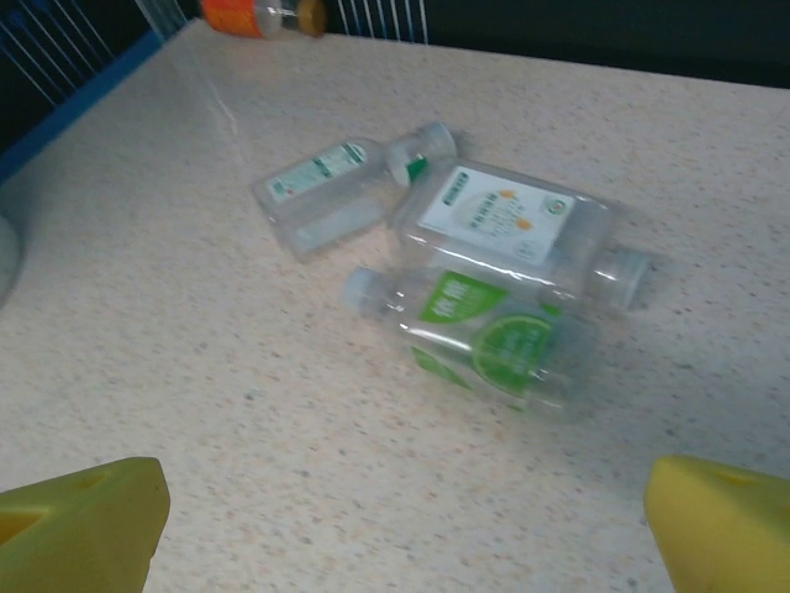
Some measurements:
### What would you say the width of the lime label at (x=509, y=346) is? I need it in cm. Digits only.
3.5

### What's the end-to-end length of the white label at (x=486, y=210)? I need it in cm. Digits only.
8.6

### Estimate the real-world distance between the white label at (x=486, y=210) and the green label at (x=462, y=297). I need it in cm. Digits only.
7.3

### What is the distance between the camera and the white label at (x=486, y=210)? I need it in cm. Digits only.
32.3

